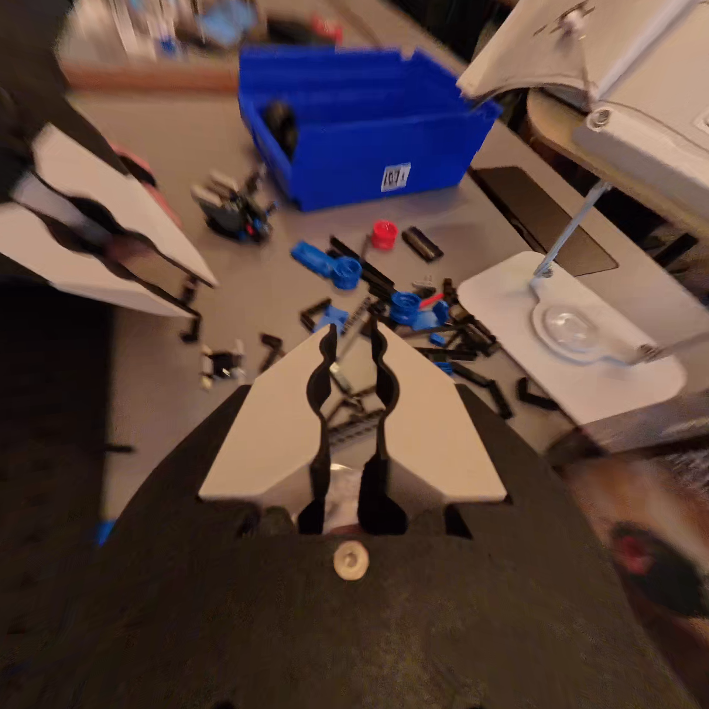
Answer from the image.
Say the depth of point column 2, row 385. About 8.6 in
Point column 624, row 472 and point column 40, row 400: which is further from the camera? Point column 40, row 400
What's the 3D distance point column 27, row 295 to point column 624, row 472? About 18.5 in
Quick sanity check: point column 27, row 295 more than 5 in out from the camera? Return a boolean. True
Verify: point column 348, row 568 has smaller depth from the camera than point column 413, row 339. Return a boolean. True
